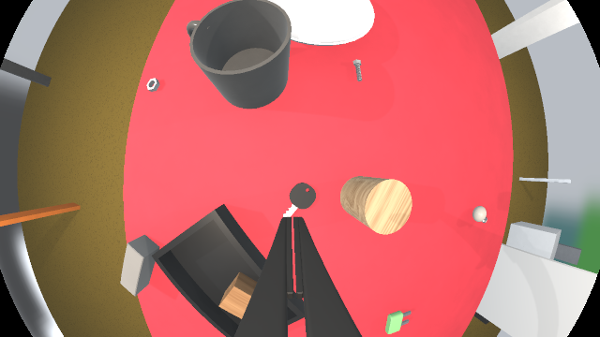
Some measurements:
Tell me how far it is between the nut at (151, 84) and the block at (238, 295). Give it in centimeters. 28.3 centimeters
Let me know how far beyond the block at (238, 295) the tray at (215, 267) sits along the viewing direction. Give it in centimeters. 3.0 centimeters
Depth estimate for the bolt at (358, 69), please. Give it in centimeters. 21.3 centimeters
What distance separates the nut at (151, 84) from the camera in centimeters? 19.4 centimeters
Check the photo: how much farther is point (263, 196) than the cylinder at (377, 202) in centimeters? 6.2 centimeters
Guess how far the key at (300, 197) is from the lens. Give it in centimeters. 21.1 centimeters
